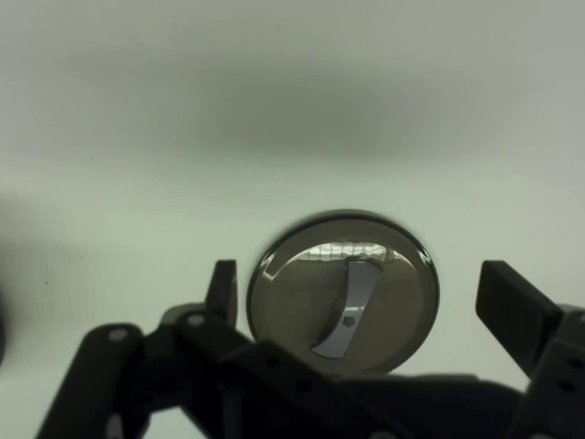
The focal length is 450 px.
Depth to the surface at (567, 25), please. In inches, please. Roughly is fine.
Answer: 9
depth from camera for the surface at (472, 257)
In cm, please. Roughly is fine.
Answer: 27
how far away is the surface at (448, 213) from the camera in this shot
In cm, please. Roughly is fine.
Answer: 26
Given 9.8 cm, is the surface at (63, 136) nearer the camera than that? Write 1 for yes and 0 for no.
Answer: 0
